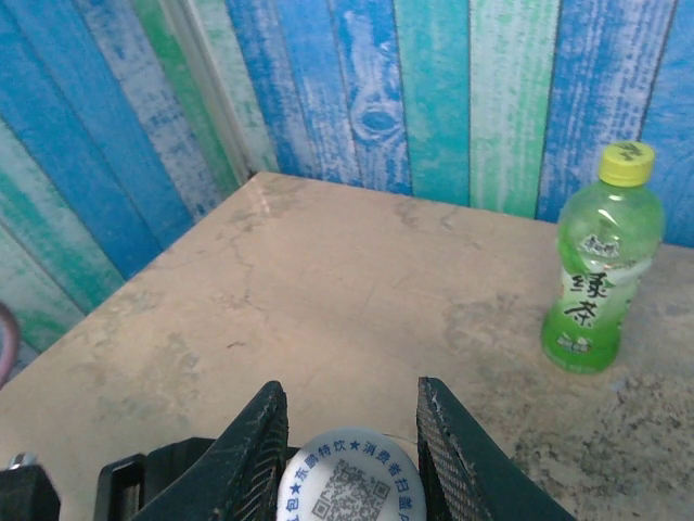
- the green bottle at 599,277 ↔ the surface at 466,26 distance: 32.9 centimetres.
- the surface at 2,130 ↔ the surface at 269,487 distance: 65.3 centimetres.
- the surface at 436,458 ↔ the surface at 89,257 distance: 71.9 centimetres.
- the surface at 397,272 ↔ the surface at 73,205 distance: 48.6 centimetres.
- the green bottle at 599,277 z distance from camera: 31.2 centimetres.
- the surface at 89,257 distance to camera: 66.1 centimetres.
